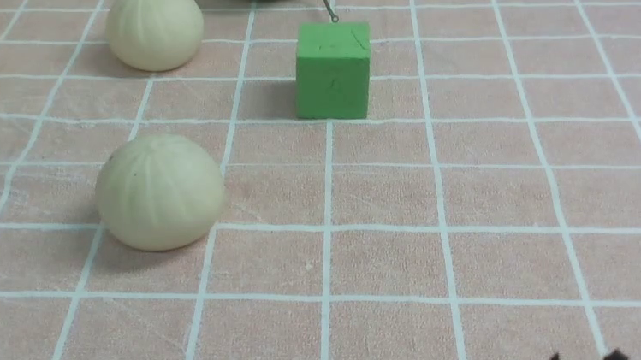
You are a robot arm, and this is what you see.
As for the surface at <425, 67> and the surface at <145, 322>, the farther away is the surface at <425, 67>.
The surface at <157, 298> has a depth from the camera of 30.6 centimetres.
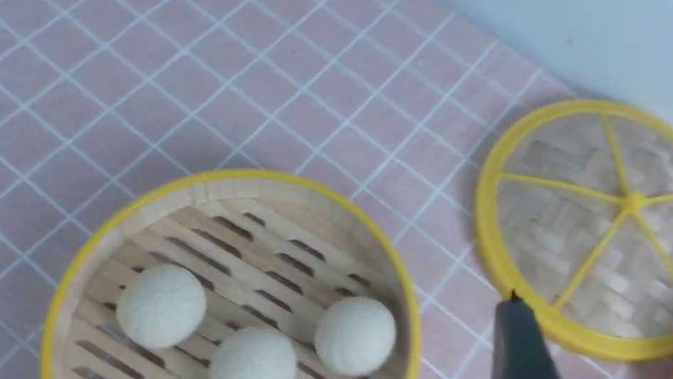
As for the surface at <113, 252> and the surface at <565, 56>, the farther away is the surface at <565, 56>.
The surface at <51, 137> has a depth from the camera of 50.1 centimetres.
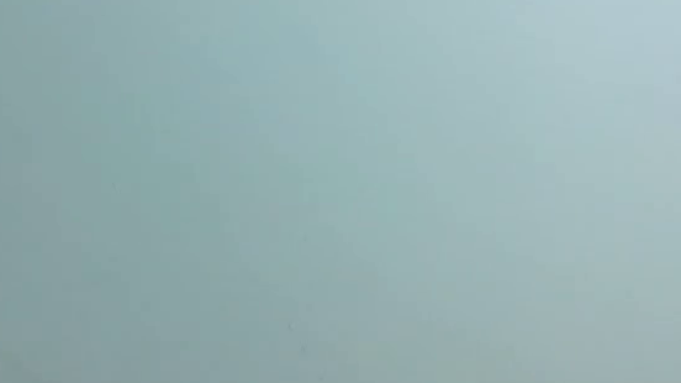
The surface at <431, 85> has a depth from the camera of 71.7 centimetres.
